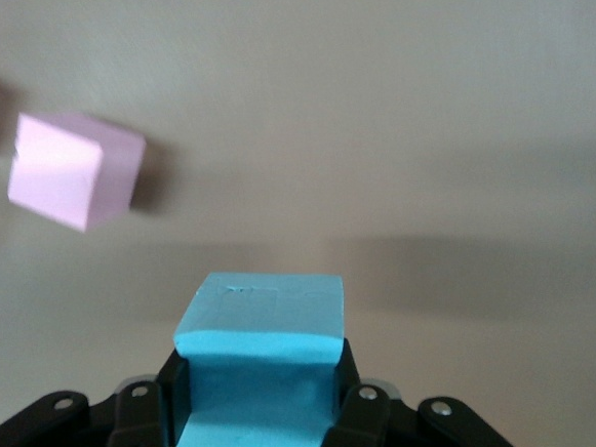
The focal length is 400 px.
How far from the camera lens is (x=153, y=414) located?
10.2 centimetres

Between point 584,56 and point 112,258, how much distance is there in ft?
1.258

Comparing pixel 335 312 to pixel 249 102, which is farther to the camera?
pixel 249 102

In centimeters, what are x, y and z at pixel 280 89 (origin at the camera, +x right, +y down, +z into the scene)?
(-1.3, -9.7, 28.6)

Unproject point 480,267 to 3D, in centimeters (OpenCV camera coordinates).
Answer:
(13.9, 3.3, 30.4)

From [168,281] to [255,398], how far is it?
225mm

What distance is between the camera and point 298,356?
0.134 metres

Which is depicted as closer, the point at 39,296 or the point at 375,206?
the point at 375,206

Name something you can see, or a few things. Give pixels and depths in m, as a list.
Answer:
- light blue block (262, 319): 0.141 m

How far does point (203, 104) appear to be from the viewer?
29.6 cm

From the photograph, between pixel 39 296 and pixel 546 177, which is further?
pixel 39 296

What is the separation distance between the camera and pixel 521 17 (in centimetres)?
25.6

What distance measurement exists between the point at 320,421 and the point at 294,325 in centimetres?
3.6

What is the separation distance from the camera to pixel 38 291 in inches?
14.31

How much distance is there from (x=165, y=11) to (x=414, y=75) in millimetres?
183

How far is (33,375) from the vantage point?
393mm

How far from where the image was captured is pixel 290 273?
0.325m

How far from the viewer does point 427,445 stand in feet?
0.340
